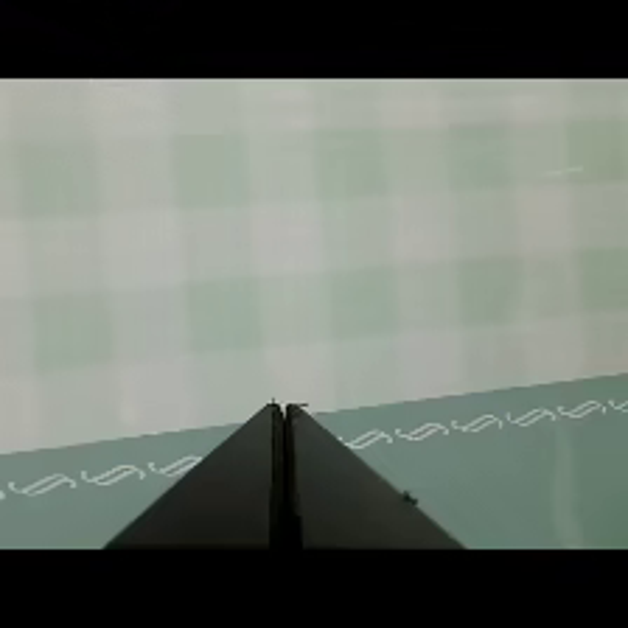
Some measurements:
How far apart, point to point, are the spot at x=135, y=186 and the spot at x=32, y=186? Report lengths in millimetres. No need to be exact.
Answer:
Around 51 mm.
What's the depth to the spot at x=32, y=186? Report lengths in millimetres. No need to be exact.
Answer:
Around 342 mm.
camera to the spot at x=217, y=377 distance pls
Report lengths in millimetres. No need to be exact.
Answer:
Around 366 mm.
What's the distance between the spot at x=217, y=377 and the spot at x=584, y=242? Report lengths in millimetres. No need to be exact.
Answer:
Around 235 mm.
Does the gap between the lens and the spot at x=164, y=130 exceed 670 mm?
Answer:
No.
the camera and the spot at x=584, y=242 less than 680 mm apart?
Answer:
Yes.
